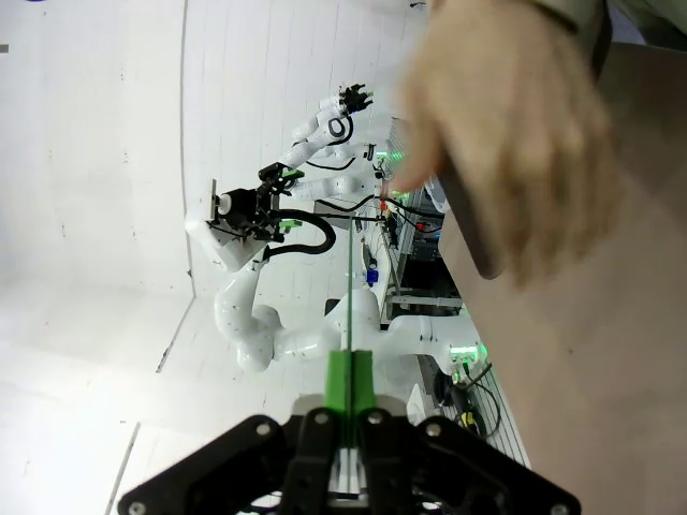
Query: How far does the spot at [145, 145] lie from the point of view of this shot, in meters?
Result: 2.96
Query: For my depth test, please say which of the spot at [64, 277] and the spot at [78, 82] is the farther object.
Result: spot at [64, 277]
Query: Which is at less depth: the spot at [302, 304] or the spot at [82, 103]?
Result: spot at [82, 103]
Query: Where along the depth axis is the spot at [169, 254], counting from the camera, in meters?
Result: 3.62
